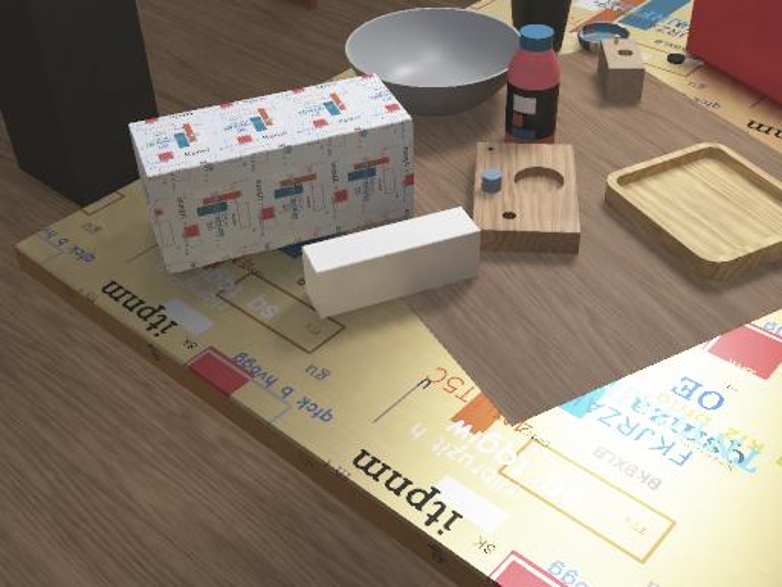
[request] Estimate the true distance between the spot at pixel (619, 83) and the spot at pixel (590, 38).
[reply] 13.9 cm
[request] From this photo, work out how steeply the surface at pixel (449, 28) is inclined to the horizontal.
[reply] 62°
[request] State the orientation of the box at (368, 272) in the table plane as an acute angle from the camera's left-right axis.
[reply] 21°
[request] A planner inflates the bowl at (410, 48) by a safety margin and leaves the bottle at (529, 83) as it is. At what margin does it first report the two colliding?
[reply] 1.4 cm
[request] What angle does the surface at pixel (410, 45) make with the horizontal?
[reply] 52°
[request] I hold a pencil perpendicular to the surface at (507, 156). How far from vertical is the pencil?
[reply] 0°
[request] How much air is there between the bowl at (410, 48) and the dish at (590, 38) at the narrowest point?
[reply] 11.2 cm
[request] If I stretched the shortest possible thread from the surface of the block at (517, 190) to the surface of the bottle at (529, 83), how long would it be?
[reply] 1.7 cm
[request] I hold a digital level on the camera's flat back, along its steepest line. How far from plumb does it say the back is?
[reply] 40°
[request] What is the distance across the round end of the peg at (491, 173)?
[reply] 1.7 cm
